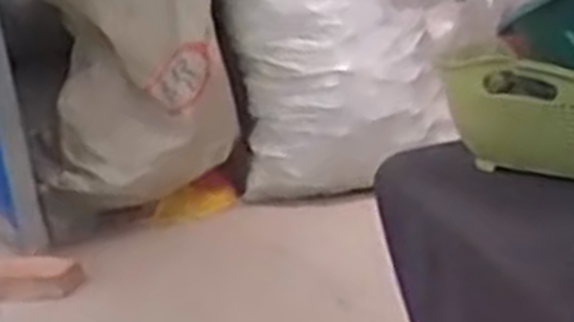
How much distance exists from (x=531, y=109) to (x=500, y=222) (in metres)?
0.108

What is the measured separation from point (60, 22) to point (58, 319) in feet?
2.998

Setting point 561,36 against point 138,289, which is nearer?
point 561,36

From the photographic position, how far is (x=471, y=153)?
971 millimetres

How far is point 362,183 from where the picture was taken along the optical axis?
240.5cm

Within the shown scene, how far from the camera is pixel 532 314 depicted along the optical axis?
0.657 metres

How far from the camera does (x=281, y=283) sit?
195.4 centimetres

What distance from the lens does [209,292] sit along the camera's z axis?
1.977m

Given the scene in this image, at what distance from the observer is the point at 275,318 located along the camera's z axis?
188.1 centimetres

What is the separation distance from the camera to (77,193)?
2296mm

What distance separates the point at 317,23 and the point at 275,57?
123 millimetres

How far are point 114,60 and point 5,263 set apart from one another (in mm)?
475

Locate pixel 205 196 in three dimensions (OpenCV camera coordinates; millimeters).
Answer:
(-184, 80, 2446)

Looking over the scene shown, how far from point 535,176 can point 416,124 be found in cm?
159.5

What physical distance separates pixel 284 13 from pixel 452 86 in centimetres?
147.9

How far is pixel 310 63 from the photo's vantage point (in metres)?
2.402

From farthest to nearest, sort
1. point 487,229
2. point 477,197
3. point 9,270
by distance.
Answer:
point 9,270
point 477,197
point 487,229

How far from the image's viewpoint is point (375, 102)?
2.413 m

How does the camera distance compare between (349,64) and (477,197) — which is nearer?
(477,197)

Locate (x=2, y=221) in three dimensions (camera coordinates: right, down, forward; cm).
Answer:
(-58.2, 12.3, 223.5)

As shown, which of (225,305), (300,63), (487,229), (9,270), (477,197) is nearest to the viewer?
(487,229)

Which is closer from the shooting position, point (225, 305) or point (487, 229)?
point (487, 229)

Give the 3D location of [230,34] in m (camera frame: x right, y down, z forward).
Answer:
(-0.128, -0.288, 2.428)
